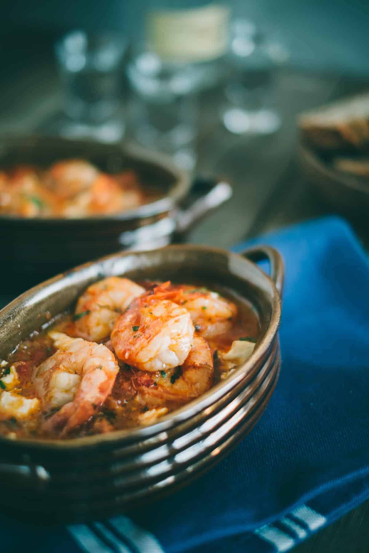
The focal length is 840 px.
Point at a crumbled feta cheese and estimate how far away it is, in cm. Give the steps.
Position in the image: (239, 351)
Edge pixels: (222, 358), (254, 343)
Span in pixels = sqrt((254 - 222)^2 + (358 - 343)^2) = 35 px
Actual span ≈ 1.8 cm
Depth = focal length * actual span / span in pixels = 840 * 1.8 / 35 = 43.2 cm
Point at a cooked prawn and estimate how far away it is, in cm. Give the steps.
Position in the image: (74, 381)
Edge pixels: (53, 430), (90, 342)
Span in pixels = sqrt((90 - 53)^2 + (430 - 342)^2) = 95 px
Actual span ≈ 4.5 cm
Depth = focal length * actual span / span in pixels = 840 * 4.5 / 95 = 39.8 cm
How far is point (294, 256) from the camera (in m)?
0.59
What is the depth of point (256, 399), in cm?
40.9
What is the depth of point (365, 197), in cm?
63.4
